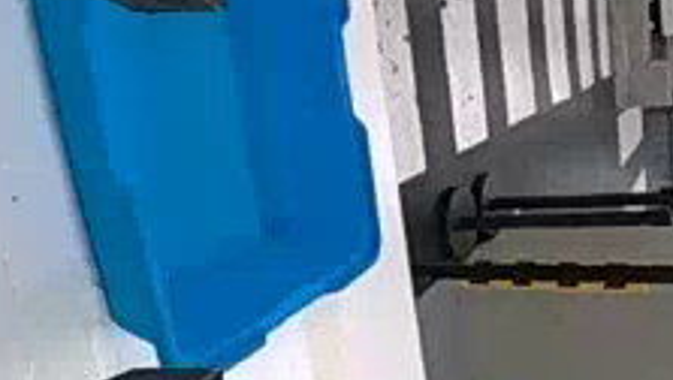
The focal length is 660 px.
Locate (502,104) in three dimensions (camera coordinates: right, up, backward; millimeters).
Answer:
(873, 454, -3334)

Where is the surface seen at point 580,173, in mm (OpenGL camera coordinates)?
(1899, 131, -4838)

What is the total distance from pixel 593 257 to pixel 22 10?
251.7 cm

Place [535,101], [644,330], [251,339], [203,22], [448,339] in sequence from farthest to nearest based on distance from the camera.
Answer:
[535,101] > [448,339] > [644,330] > [203,22] > [251,339]

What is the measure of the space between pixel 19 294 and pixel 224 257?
0.516 ft

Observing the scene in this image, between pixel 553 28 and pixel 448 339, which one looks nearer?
pixel 448 339

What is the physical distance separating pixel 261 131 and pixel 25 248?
0.210 metres

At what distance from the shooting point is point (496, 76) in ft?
10.660

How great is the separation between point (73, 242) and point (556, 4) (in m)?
4.454

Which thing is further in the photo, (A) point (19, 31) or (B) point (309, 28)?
(B) point (309, 28)

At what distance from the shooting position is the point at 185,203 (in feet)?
1.628

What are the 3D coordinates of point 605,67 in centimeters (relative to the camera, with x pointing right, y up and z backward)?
(253.2, 116.5, -583.0)

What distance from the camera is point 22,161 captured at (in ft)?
1.292

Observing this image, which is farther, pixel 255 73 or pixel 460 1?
pixel 460 1

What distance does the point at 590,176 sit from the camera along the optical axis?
511.9 centimetres

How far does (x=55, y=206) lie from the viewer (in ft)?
1.343

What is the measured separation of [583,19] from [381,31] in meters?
3.462

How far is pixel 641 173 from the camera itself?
7511mm

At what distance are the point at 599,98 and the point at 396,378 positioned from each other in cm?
540.4

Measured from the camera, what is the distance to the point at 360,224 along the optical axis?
21.89 inches

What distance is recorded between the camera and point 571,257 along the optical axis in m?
2.600

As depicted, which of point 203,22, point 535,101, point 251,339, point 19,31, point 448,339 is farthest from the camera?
point 535,101

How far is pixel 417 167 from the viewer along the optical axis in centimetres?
249.2
